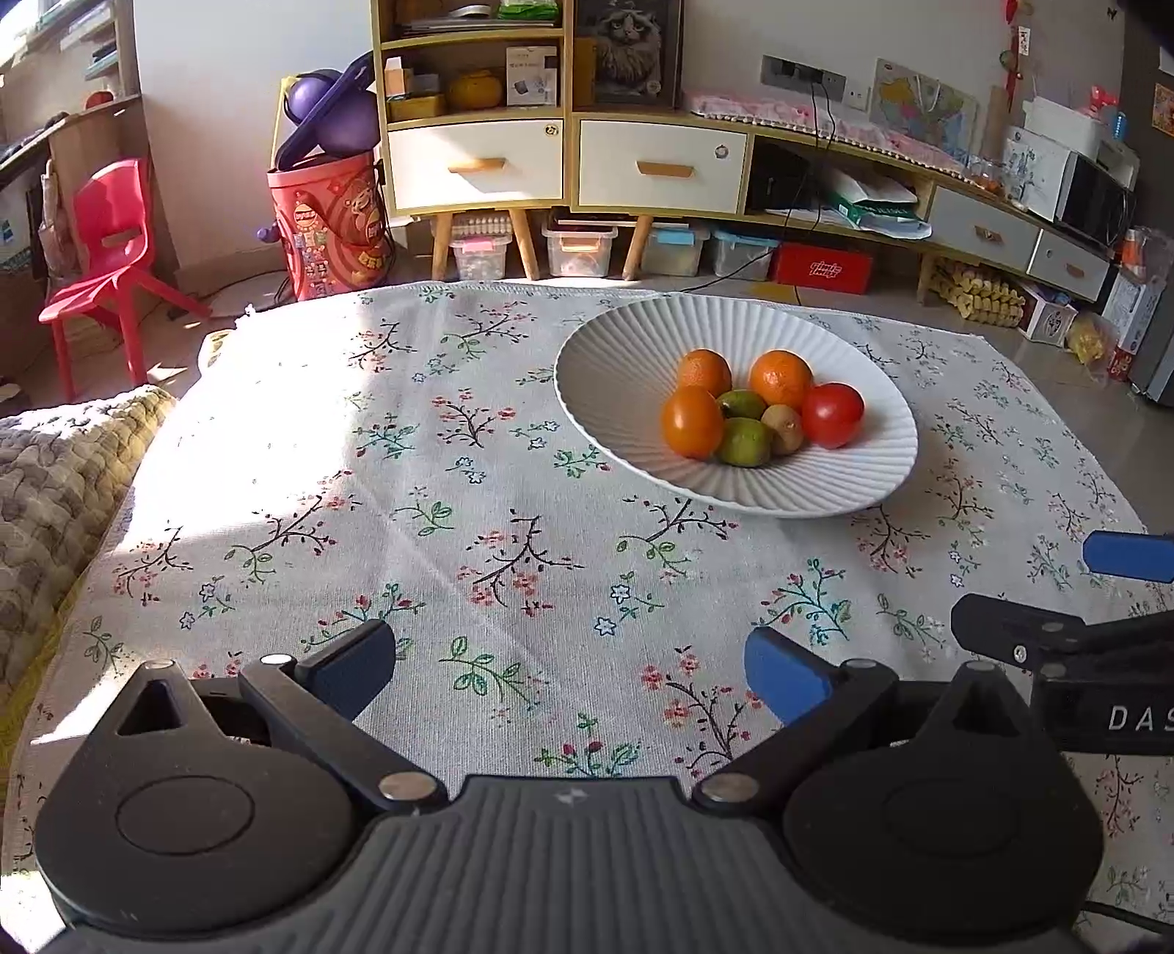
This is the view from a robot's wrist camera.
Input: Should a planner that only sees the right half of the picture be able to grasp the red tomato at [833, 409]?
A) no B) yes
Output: B) yes
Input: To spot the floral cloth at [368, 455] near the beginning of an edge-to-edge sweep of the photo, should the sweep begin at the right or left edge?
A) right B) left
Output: B) left
